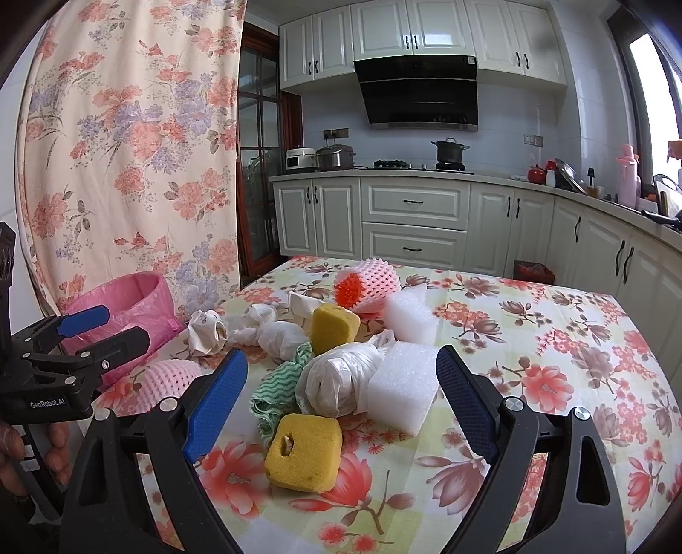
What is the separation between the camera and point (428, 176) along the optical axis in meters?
1.510

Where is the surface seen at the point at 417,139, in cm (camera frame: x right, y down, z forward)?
(61.8, -117.3, 188.5)

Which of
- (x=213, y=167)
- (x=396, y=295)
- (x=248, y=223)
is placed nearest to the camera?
(x=396, y=295)

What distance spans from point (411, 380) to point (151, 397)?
223 millimetres

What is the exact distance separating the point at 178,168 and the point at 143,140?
14.7 cm

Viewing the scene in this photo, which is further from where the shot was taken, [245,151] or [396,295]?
[245,151]

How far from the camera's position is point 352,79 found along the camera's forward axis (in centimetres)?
169.4

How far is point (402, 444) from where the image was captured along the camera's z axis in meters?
0.198

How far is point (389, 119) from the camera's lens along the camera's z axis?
1.839m

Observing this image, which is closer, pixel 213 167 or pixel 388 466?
pixel 388 466

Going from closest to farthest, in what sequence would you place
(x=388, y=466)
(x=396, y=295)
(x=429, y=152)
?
1. (x=388, y=466)
2. (x=396, y=295)
3. (x=429, y=152)

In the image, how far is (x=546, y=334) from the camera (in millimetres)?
302

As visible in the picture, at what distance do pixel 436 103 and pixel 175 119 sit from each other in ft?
5.949

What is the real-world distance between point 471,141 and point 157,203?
6.944 feet

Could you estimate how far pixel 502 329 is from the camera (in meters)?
0.333

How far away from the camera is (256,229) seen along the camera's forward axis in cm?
224.5

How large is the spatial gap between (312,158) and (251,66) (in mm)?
1115

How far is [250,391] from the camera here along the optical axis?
266 mm

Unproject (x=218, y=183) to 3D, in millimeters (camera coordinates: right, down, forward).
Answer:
(-389, -309, 721)

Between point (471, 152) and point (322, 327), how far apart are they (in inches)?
82.46

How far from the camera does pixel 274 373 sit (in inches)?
9.49

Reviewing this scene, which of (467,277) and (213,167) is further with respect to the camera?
(213,167)

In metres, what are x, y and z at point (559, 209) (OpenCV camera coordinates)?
(1.297, -0.428, 1.126)
